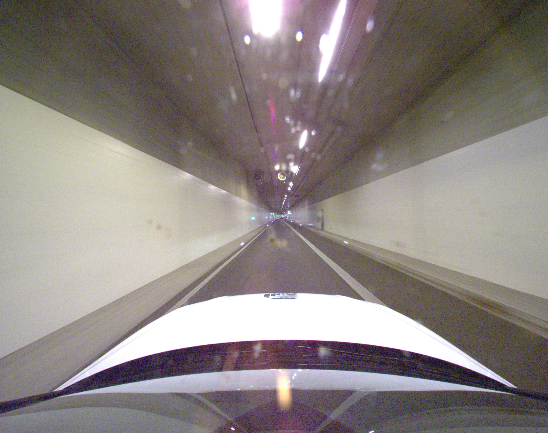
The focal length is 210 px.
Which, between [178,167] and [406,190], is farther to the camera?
[406,190]

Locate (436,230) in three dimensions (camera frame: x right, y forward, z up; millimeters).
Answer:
(4530, 5869, -431)

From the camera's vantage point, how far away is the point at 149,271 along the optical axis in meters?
4.80

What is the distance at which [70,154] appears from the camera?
3.06 metres

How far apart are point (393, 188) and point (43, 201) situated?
925 cm

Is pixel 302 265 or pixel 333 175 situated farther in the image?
pixel 333 175

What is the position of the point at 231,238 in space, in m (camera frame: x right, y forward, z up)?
(-2.89, 12.73, -1.42)

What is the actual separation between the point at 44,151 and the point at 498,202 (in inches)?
305

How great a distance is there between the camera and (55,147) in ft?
9.38

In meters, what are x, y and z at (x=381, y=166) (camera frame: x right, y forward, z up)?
(4.46, 8.79, 2.04)

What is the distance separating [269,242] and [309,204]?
62.6ft

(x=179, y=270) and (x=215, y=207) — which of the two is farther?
(x=215, y=207)

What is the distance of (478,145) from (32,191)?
784 cm

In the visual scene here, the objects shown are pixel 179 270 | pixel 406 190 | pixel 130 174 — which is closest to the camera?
pixel 130 174

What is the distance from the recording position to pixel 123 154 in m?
4.11

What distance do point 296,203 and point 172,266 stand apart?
46274 mm

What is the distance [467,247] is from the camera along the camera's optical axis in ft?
16.1

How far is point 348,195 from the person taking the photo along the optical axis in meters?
13.2

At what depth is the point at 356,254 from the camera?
8.06 meters

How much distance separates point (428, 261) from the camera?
20.3 ft

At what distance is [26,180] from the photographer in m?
2.52

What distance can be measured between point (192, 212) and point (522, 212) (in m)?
8.27

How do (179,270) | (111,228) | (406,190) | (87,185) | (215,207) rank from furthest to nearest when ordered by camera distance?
1. (215,207)
2. (406,190)
3. (179,270)
4. (111,228)
5. (87,185)
